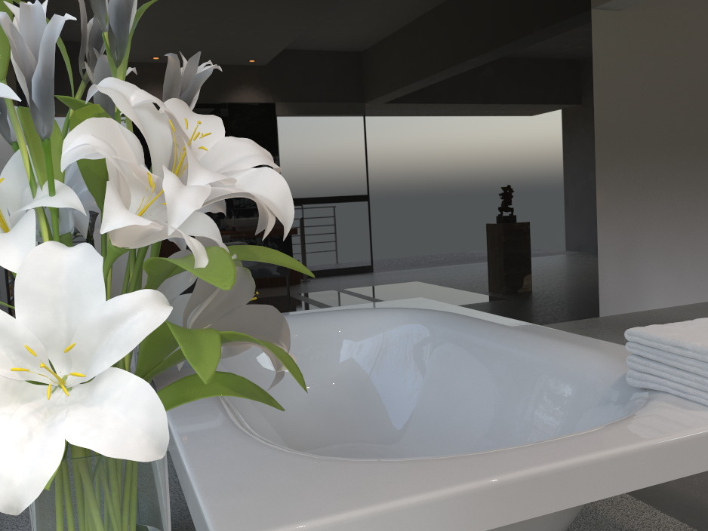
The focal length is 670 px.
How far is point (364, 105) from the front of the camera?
4.31 meters

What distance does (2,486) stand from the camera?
0.49 m

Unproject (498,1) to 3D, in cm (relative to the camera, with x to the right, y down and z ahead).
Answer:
(101, -184, 462)

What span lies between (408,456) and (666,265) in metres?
3.75

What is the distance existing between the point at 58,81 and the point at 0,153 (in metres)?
3.25

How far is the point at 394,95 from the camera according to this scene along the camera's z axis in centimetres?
438

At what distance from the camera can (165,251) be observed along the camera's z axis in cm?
392

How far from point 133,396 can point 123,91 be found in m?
0.29

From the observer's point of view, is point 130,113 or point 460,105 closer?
point 130,113

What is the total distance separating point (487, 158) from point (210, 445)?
3.71 metres

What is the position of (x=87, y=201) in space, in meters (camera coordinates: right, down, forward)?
(-0.33, -0.08, 0.82)

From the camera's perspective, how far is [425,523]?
107cm

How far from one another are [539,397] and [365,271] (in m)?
2.42

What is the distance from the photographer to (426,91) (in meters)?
4.46

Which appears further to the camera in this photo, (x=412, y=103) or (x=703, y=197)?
(x=703, y=197)

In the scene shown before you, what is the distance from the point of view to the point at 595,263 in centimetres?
508

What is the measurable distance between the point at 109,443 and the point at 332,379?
2323 mm

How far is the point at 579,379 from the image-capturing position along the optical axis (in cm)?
191

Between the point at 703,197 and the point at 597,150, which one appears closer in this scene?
the point at 597,150

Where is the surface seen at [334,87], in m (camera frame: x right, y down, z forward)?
(-0.12, -1.13, 4.23)

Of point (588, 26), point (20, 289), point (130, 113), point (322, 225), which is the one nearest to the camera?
point (20, 289)

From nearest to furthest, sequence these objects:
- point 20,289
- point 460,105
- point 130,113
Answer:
point 20,289, point 130,113, point 460,105

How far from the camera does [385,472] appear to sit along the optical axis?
1.16 meters
